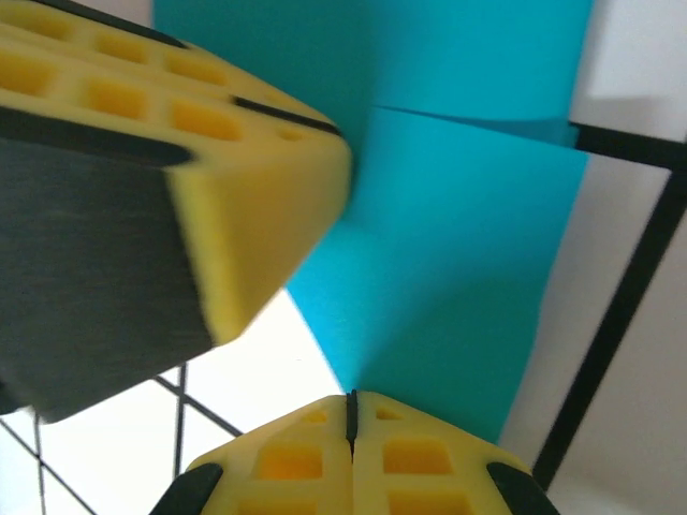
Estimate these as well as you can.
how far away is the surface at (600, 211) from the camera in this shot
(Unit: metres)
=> 0.067 m
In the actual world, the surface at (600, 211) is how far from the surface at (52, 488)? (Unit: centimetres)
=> 27.0 cm
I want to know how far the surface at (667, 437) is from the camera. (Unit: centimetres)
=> 6.9 cm
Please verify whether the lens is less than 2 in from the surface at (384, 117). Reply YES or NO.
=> NO
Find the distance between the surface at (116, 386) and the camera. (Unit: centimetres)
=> 7.0 cm
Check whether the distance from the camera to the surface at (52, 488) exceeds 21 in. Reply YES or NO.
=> NO
